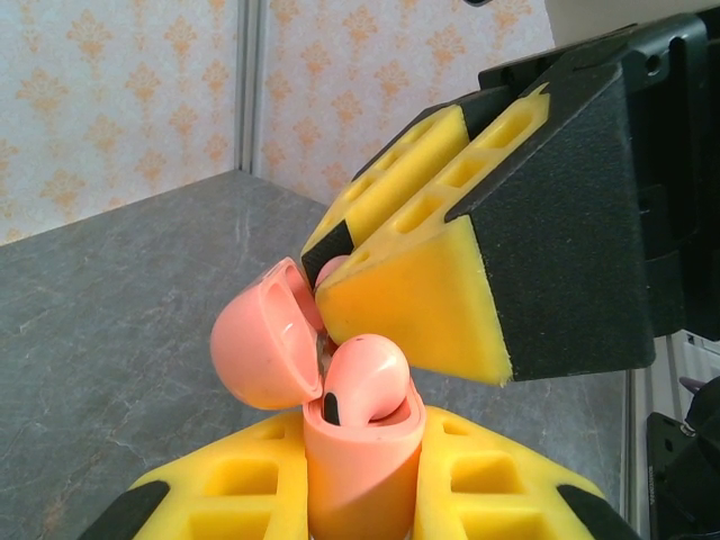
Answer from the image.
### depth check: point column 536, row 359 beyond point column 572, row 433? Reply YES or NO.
NO

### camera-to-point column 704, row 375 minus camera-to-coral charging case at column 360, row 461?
Depth difference is 48.2 centimeters.

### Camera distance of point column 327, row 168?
Point column 327, row 168 sits about 80.7 centimeters away.

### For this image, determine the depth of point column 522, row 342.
8.3 centimeters, roughly.

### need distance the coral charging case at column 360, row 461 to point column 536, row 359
I get 4.0 centimeters.

